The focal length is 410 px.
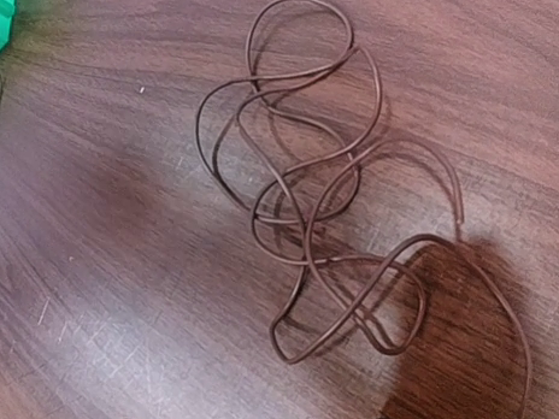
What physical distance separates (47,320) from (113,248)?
62 mm

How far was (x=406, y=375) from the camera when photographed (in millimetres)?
114

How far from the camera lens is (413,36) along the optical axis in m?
0.134

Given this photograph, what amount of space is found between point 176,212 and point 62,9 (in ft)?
0.668

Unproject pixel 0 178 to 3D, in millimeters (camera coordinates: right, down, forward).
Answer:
(-185, -22, 228)

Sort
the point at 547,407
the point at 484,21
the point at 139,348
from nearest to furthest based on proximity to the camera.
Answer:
1. the point at 547,407
2. the point at 484,21
3. the point at 139,348

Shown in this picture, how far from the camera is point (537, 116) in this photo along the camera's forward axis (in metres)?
0.112

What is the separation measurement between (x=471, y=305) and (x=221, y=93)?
0.123 meters

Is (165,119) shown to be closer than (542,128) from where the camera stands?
No

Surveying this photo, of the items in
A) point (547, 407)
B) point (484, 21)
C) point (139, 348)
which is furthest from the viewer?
point (139, 348)

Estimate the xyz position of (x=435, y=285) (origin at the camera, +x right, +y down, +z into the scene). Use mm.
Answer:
(47, 23, 116)

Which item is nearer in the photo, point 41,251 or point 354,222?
point 354,222

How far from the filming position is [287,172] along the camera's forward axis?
0.139 metres

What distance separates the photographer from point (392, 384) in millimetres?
115

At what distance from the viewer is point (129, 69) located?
191 millimetres

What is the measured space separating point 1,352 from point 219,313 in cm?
16.1

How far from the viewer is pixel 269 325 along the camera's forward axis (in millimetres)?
134

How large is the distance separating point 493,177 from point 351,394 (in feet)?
0.265

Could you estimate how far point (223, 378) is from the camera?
13.7 centimetres

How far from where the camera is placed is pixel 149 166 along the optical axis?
0.171m

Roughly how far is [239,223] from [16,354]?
0.527 feet

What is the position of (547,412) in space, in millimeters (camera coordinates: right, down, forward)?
(81, 59, 93)

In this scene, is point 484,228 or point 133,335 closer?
point 484,228
